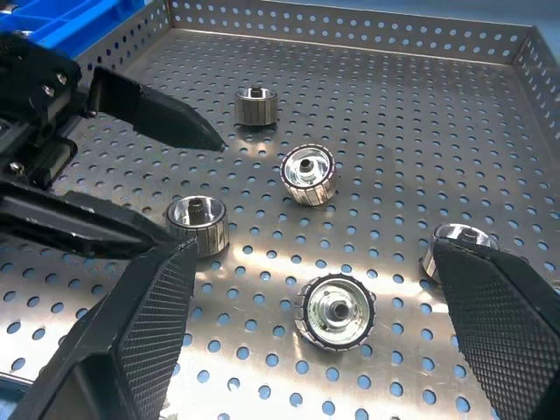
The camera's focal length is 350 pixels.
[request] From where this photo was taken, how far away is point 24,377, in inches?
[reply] Close to 7.1in.
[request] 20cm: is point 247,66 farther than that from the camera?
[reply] yes
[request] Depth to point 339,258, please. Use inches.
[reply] Estimated at 9.2in.
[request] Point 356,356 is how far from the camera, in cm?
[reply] I'd estimate 18.9cm.
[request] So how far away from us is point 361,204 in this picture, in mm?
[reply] Maybe 267mm.
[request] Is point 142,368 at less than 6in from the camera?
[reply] yes
